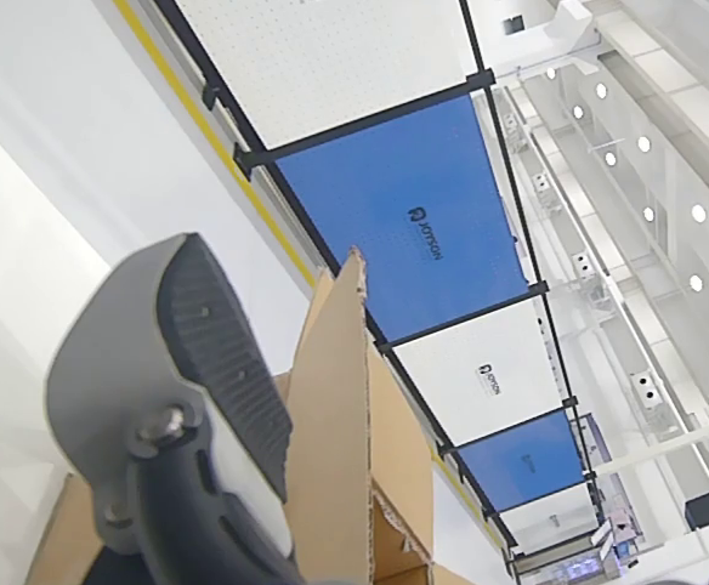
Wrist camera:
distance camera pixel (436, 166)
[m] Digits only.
2.78
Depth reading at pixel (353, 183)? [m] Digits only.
2.83
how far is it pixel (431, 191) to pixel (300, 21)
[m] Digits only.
1.00
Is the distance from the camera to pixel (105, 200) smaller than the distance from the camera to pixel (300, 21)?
Yes
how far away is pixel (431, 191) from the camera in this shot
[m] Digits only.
2.88
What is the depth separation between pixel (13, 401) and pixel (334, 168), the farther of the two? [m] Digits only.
2.33
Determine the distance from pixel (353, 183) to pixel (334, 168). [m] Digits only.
0.12
